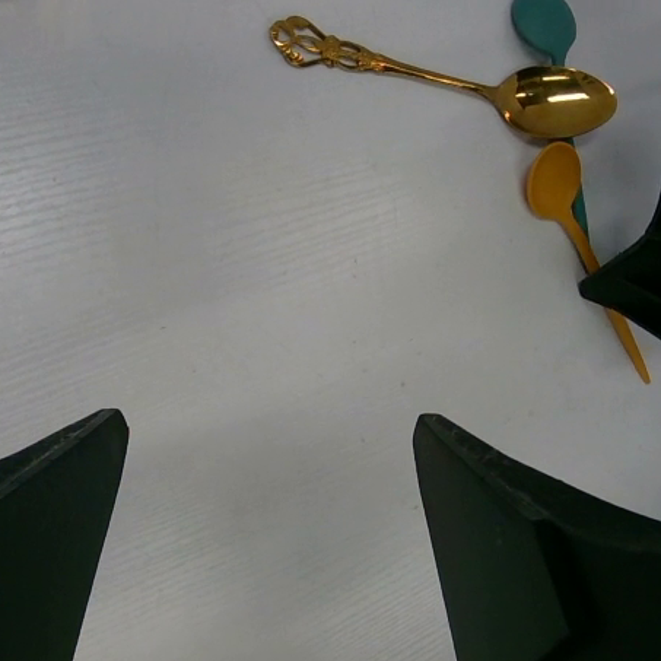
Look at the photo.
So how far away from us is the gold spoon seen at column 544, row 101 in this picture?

The camera is 31.9cm from the gold spoon seen at column 544, row 101.

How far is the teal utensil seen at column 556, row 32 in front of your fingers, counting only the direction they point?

About 27.7cm, forward only.

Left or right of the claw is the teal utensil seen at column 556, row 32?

right

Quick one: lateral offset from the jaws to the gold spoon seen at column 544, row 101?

It's 14.8cm right.

